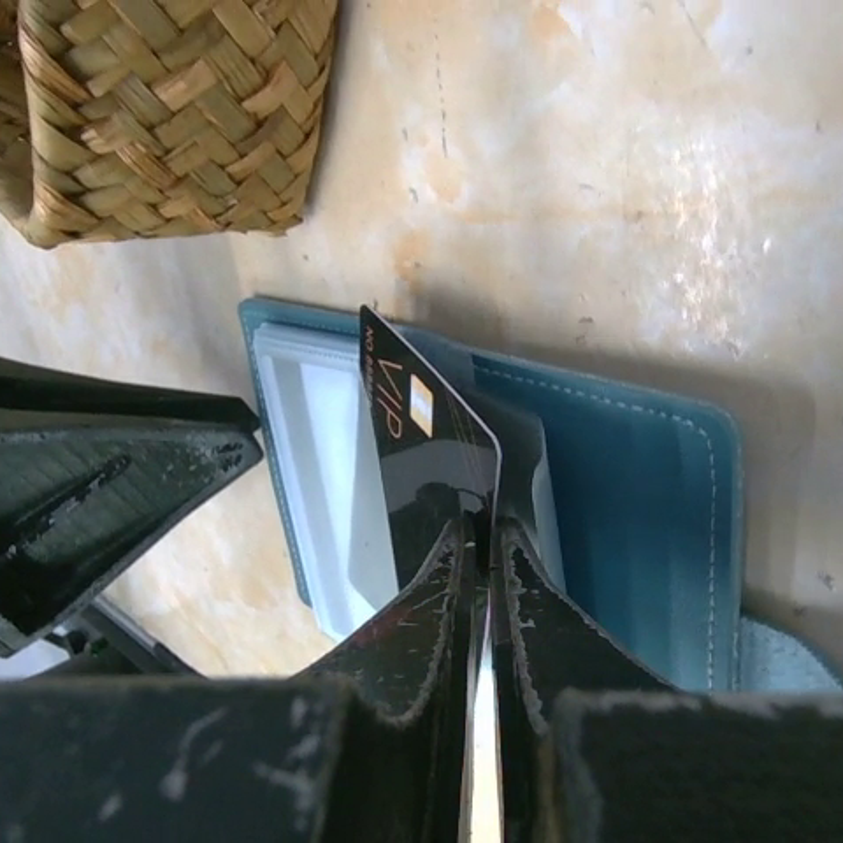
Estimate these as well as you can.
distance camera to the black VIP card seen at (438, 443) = 14.6cm
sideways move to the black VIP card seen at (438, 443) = left 0.9cm
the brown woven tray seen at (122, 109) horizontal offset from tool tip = left 6.4cm
